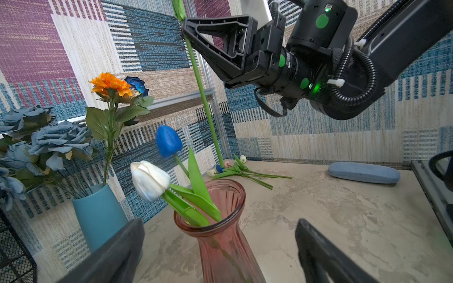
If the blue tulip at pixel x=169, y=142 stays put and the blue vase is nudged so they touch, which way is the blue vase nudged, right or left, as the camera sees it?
right
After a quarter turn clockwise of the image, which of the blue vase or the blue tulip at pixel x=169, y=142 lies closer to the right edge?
the blue tulip
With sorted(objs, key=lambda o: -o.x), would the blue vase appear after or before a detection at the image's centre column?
after
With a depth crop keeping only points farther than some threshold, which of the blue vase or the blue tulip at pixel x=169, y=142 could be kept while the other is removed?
the blue vase
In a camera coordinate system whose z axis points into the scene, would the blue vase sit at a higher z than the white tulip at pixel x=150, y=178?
yes
